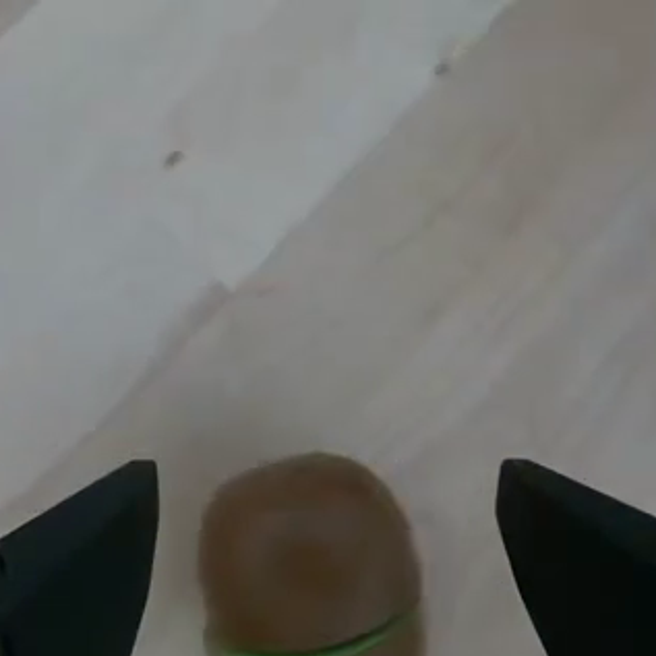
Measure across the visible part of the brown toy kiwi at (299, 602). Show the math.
Actual span ≈ 4.6 cm
Edge pixels: (208, 613), (418, 589)
Span in the image = √((418 − 208)² + (613 − 589)²) = 211 px
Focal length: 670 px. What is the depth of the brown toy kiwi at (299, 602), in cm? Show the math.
Depth = focal length × actual span ÷ span in the image = 670 × 4.6 ÷ 211 = 14.6 cm
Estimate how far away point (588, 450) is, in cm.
19.6
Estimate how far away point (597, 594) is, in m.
0.080
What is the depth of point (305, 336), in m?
0.187
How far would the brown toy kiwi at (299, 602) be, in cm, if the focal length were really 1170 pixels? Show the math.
Depth = focal length × actual span ÷ span in the image = 1170 × 4.6 ÷ 211 = 25.5 cm
